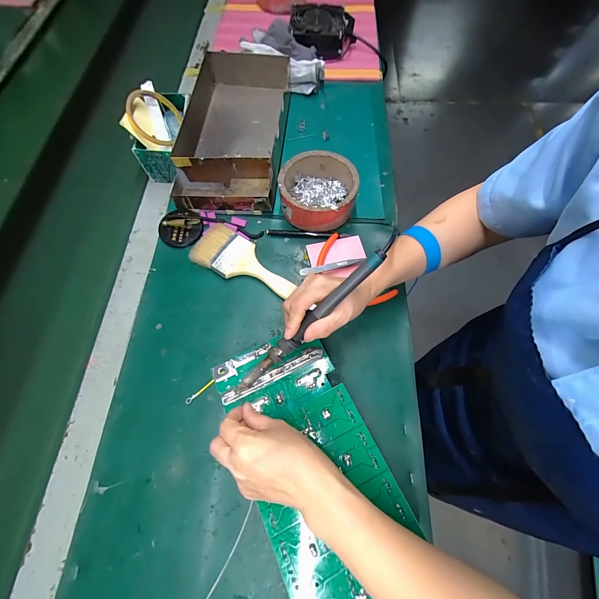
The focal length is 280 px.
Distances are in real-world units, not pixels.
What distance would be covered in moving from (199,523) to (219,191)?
46.3 centimetres

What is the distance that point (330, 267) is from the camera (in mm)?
404

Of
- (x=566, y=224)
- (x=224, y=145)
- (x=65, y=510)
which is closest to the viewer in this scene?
(x=566, y=224)

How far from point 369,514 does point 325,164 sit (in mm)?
464

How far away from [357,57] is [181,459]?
2.736ft

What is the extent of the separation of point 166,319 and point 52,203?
1.219ft

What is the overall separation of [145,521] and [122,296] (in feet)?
0.942

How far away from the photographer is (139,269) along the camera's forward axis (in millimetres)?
427

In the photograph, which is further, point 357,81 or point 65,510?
point 357,81

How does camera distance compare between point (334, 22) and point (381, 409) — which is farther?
point (334, 22)

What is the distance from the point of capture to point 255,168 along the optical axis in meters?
0.432

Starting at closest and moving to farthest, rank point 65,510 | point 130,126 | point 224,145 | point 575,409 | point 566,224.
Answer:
point 575,409 → point 566,224 → point 65,510 → point 130,126 → point 224,145

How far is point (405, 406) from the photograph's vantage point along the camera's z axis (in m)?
0.348

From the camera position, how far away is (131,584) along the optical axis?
0.286 m

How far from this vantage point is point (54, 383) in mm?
531

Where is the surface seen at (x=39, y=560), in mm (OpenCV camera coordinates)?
(-278, 279, 294)

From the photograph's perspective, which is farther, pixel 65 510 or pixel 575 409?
pixel 65 510

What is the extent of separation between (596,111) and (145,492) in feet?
1.751

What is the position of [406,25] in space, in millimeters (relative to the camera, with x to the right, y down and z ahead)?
(774, -1989, 1998)

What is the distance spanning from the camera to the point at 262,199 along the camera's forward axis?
42.6cm

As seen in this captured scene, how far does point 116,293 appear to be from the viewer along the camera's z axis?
0.413m

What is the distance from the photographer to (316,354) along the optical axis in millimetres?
322

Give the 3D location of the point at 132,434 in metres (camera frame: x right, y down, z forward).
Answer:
(-0.206, 0.166, 0.339)
